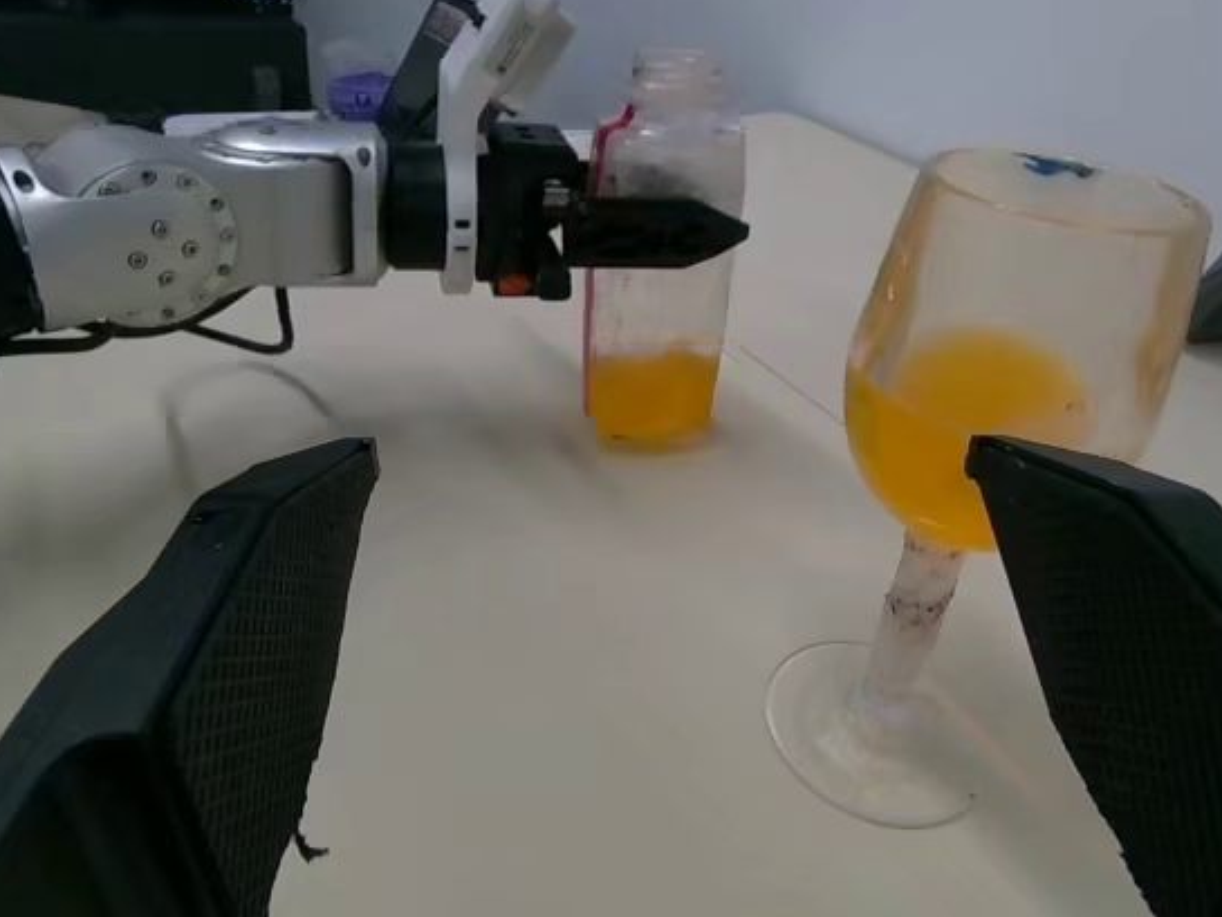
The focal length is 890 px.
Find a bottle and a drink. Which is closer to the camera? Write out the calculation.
Bottle: at (653, 335), depth ≈ 36.8 cm
Drink: at (967, 382), depth ≈ 18.8 cm
Compare the depths: 18.8 < 36.8
Answer: drink
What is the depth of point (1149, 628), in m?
0.07
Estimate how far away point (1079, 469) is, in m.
0.08
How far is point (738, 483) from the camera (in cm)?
37.2
